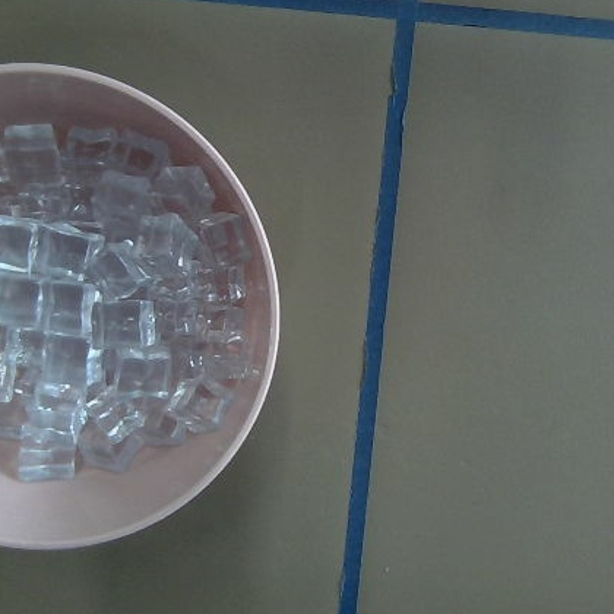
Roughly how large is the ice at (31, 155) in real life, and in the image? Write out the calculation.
True size ≈ 2.7 cm
Opposite edges: (28, 124), (34, 182)
Apparent size = √((34 - 28)² + (182 - 124)²) = 58 px
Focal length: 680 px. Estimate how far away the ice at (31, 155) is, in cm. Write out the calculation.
Depth = focal length · true size / apparent size = 680 · 2.7 / 58 = 31.7 cm
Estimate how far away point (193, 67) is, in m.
0.366
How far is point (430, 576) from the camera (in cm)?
38.8
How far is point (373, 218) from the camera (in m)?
0.372
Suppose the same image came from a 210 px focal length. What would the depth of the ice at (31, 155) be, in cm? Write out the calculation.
Depth = focal length · true size / apparent size = 210 · 2.7 / 58 = 9.8 cm
